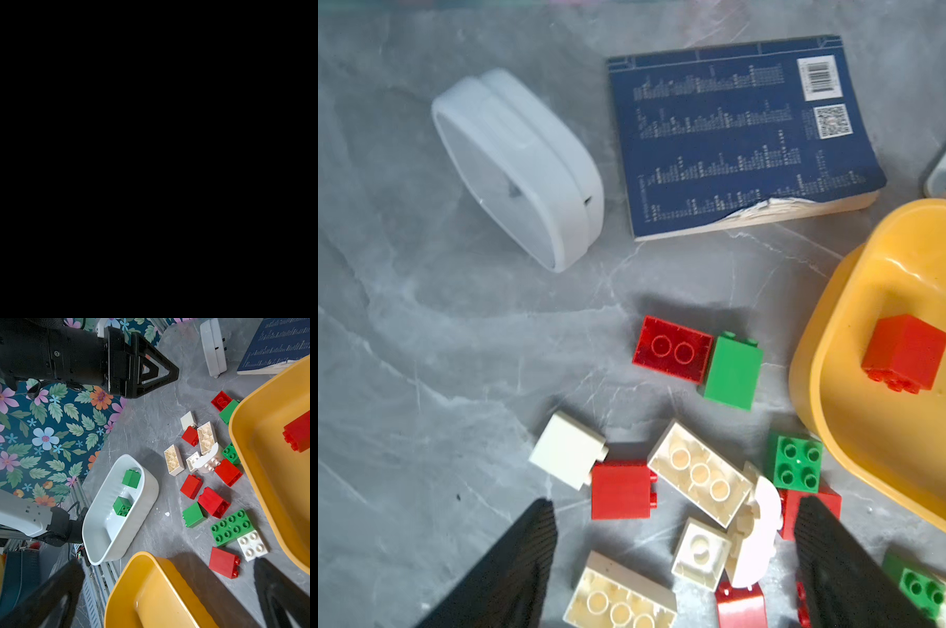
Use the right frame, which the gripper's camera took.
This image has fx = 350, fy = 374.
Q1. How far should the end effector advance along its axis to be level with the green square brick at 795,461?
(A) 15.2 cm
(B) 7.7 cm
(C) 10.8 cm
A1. (C)

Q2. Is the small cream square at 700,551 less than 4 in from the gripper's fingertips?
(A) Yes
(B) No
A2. (B)

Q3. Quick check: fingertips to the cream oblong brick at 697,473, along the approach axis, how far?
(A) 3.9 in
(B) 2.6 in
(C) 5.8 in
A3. (A)

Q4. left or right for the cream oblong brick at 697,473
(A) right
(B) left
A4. (A)

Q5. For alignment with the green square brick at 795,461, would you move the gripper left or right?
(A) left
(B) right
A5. (B)

